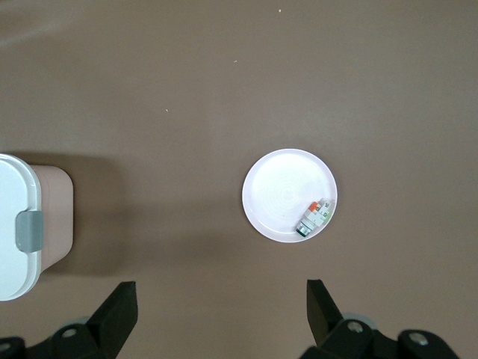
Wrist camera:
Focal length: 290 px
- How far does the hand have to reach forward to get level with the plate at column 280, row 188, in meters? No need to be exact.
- 0.42 meters
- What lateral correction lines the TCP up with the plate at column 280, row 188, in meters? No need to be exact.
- 0.09 meters to the right
